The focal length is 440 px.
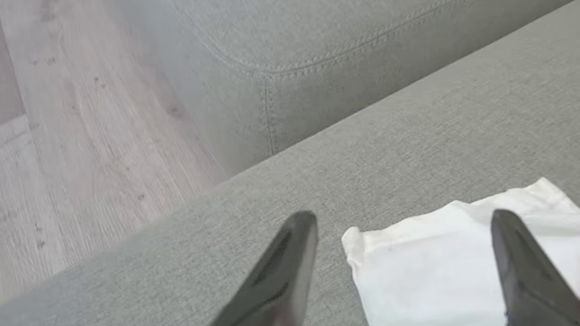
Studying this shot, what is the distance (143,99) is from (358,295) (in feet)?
2.766

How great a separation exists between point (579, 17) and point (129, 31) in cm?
101.2

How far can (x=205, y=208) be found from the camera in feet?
0.986

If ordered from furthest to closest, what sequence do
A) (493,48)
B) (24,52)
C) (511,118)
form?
(24,52), (493,48), (511,118)

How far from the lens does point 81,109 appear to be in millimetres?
999

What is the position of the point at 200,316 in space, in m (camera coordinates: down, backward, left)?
(0.080, -0.240, 0.046)

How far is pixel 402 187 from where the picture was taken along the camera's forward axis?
0.258 metres

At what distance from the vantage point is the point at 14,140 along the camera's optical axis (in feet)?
3.216

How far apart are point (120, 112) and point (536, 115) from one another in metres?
0.854

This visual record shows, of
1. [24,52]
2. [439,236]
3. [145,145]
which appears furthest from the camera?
[24,52]

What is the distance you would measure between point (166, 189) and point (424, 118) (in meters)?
0.606

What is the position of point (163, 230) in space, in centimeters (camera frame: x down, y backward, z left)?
(4.3, -30.0, 7.7)

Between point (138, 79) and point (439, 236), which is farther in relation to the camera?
point (138, 79)

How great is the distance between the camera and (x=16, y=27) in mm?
1244

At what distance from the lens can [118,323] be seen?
0.255 metres

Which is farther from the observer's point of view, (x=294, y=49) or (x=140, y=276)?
(x=294, y=49)

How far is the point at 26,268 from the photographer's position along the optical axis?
0.779 m

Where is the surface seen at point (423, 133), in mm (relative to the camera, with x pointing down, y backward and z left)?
(-21, -287, -88)

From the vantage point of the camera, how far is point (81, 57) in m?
1.110

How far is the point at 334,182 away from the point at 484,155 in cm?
9.6

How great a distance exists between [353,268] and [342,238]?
2.1 centimetres

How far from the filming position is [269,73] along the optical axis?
418 mm

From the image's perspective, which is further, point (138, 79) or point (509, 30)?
point (138, 79)
